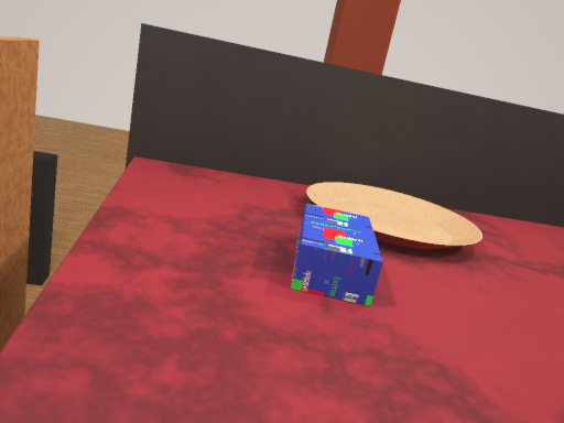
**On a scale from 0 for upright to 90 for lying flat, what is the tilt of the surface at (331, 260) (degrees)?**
0

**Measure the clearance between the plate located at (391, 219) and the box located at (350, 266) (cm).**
2.6

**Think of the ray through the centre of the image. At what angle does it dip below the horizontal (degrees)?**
17

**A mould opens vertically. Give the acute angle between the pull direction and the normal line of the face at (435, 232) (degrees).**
0

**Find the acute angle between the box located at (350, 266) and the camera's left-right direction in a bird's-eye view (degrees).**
85

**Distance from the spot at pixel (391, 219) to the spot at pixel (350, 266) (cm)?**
28.8

